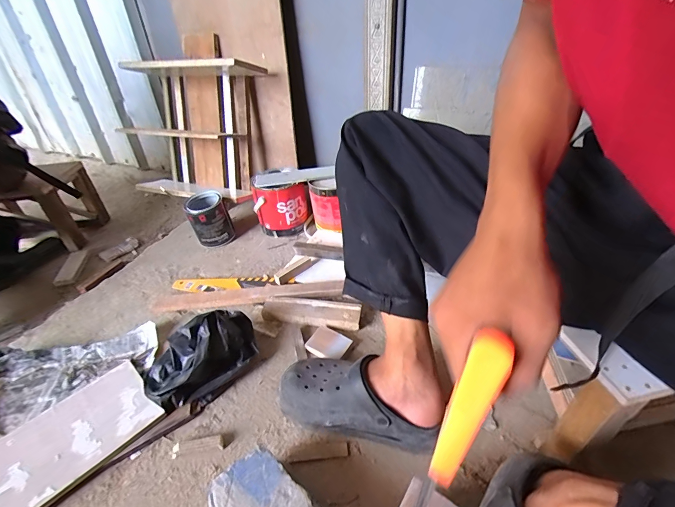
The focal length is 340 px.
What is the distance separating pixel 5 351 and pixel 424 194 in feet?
2.705

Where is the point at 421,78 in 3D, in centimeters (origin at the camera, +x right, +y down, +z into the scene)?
(22.2, -46.1, 90.8)

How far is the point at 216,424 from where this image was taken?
57.3 cm

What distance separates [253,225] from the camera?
110.5 centimetres

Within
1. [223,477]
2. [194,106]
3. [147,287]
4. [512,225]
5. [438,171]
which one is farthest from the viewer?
[194,106]

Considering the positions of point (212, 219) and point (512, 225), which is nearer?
point (512, 225)

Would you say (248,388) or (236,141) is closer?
(248,388)

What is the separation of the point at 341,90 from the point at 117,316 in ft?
2.975

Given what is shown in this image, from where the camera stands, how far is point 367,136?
1.814 feet

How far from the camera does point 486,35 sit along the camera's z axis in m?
0.828

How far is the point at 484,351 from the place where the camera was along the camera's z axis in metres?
0.201

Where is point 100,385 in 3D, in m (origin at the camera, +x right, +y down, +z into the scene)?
(-0.431, 0.241, 0.628)

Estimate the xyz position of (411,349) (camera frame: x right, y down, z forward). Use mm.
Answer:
(107, 138, 495)

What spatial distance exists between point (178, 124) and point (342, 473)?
1.217 metres

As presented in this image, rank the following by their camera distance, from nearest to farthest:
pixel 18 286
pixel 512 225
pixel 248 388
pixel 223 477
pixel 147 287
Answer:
1. pixel 512 225
2. pixel 223 477
3. pixel 248 388
4. pixel 147 287
5. pixel 18 286

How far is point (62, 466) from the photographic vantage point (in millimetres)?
510

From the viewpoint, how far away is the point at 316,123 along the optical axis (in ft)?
3.686

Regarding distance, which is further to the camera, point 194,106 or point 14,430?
point 194,106

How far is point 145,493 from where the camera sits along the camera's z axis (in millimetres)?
496

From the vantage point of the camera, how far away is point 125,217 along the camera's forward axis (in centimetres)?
128.6

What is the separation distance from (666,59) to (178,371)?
2.324 ft

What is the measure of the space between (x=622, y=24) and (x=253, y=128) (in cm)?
102.3

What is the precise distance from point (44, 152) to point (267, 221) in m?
1.566
